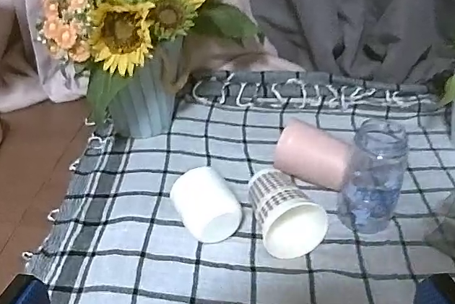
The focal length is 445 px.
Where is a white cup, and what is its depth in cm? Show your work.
Pixel: (205, 203)
Edges: (186, 171), (227, 238)
Apparent size = sqrt((227 - 186)^2 + (238 - 171)^2) = 79 px
Real size ≈ 8.6 cm
Depth = focal length * real size / apparent size = 445 * 8.6 / 79 = 48.4 cm
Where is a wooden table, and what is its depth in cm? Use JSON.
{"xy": [6, 181], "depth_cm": 59.5}
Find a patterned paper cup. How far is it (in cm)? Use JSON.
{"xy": [285, 213], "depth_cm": 44.1}
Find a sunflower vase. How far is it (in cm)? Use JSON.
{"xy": [139, 51], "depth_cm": 53.0}
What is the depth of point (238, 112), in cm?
76.2
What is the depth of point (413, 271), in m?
0.445
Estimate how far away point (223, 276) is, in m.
0.448
